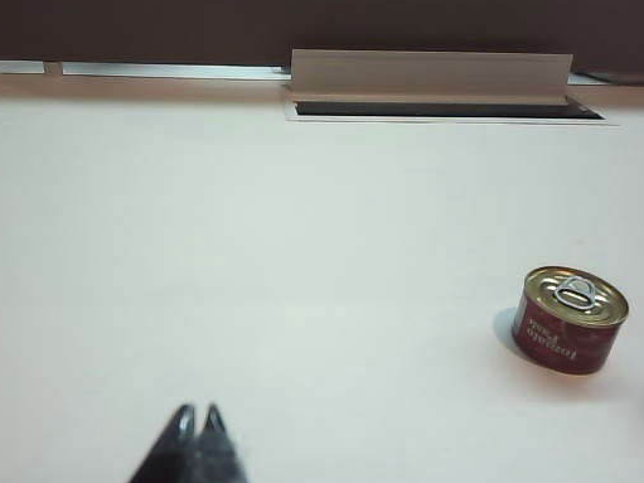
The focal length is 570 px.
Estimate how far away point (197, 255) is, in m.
0.426
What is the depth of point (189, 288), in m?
0.390
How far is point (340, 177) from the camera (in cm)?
54.9
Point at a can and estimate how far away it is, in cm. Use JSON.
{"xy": [570, 315], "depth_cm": 31.8}
